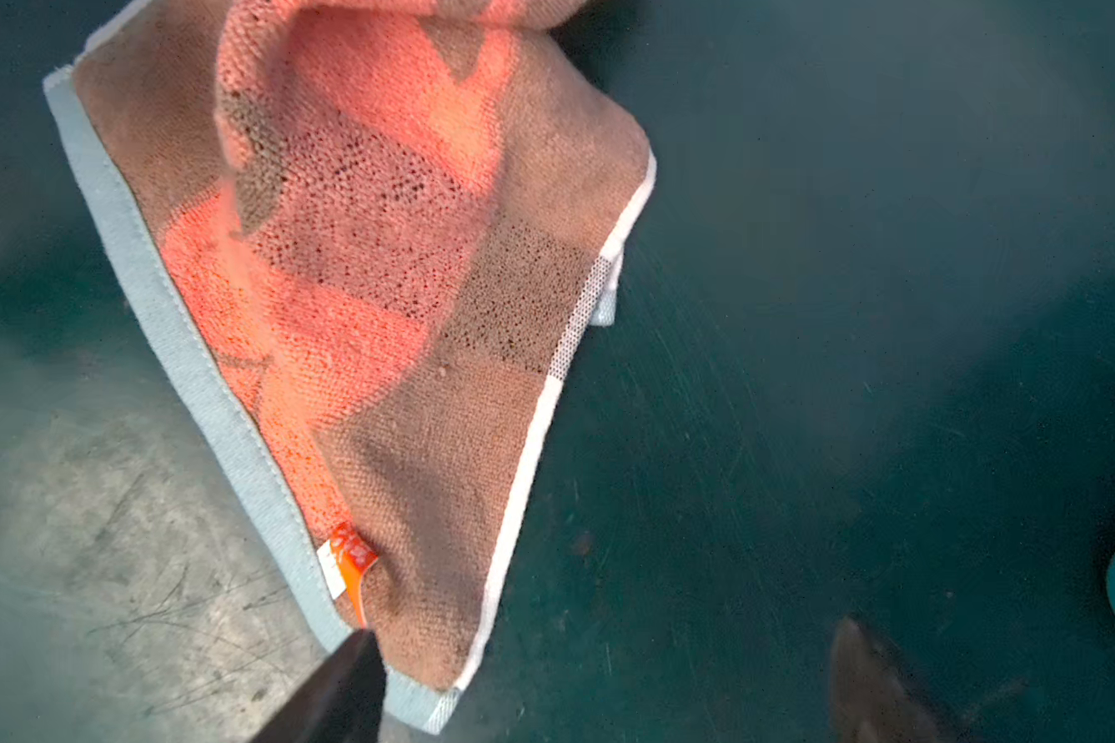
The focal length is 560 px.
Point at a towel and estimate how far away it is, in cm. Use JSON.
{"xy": [358, 172], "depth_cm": 17.0}
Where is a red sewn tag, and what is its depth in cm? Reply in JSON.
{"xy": [352, 554], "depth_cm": 17.9}
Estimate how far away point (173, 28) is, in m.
0.181
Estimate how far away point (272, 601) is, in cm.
18.0
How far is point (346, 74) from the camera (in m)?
0.160
